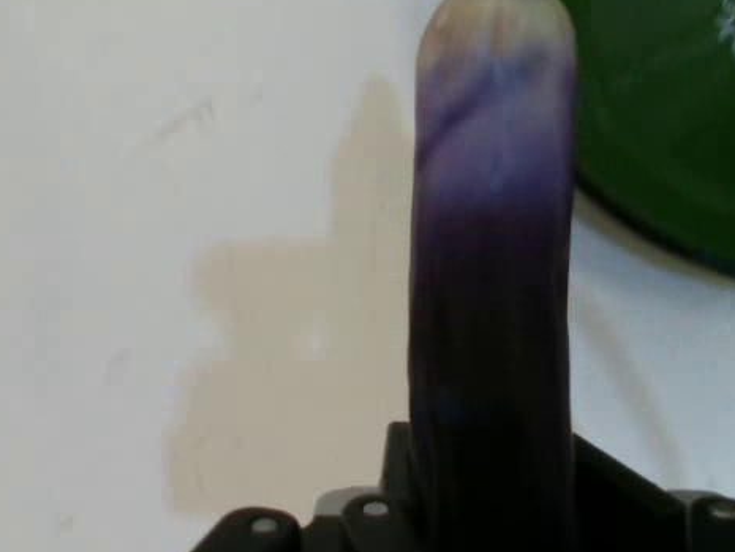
[request] Find the depth of the long purple eggplant at <495, 296>.
(a) 147 mm (b) 279 mm
[reply] a
[request] Of the point at <463, 141> and the point at <33, 293>, which one is farther from the camera?
(a) the point at <33, 293> (b) the point at <463, 141>
[reply] a
[request] Distance of the point at <124, 370> from the lens?
(a) 353 mm (b) 561 mm
[reply] a
